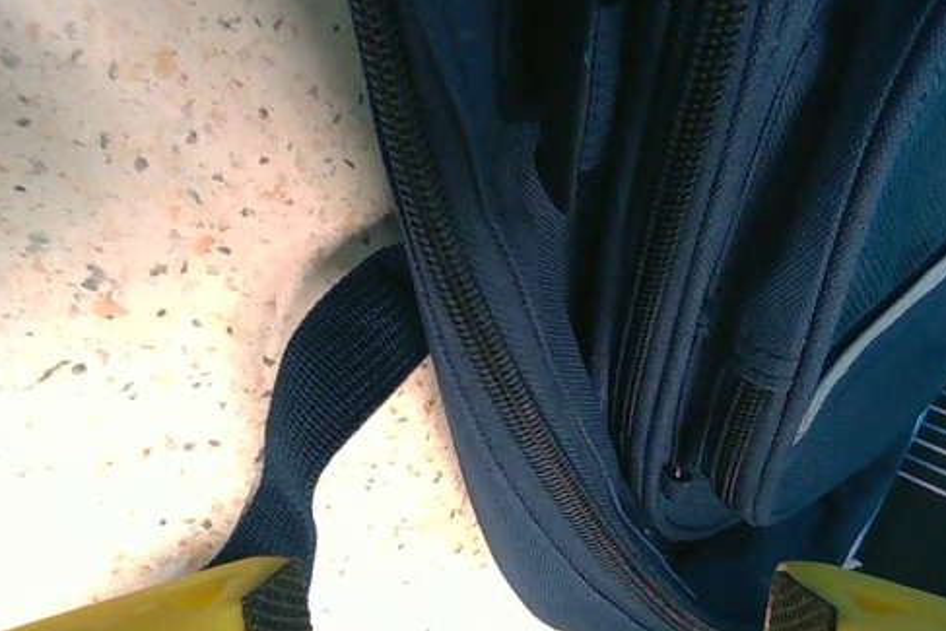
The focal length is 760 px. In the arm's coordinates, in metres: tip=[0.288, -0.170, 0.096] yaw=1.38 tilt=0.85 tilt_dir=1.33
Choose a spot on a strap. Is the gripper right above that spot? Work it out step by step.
Strap: pixel (319, 420)
Going straight down, the gripper lands at: (199, 355)
Error right in the image ≈ 0.015 m
Error up in the image ≈ -0.016 m
Image right, in the arm's axes = (cos(yaw), sin(yaw)) = (cos(1.38), sin(1.38)) = (0.190, 0.982)
Image up, in the arm's axes = (-sin(yaw), cos(yaw)) = (-0.982, 0.190)
Move = error right × image right + error up × image up = 0.015 × (0.190, 0.982) + (-0.016) × (-0.982, 0.190) = (0.019, 0.012) m
New position = tip + move = (0.288, -0.170) + (0.019, 0.012) = (0.307, -0.158) m
Distance to move = √(0.019² + 0.012²) = 0.022 m
Lined up (within 0.02 m)? 0.022 ≥ 0.02, so no
